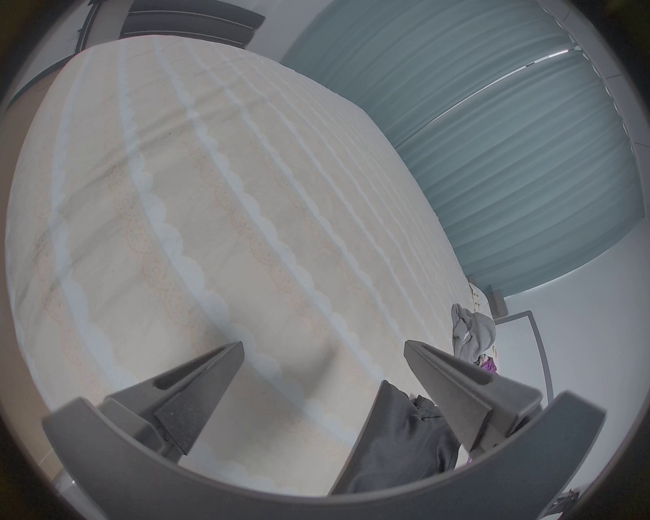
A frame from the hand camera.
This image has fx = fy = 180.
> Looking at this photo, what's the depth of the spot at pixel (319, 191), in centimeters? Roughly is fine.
23
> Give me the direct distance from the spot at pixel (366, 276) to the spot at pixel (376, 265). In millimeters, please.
38
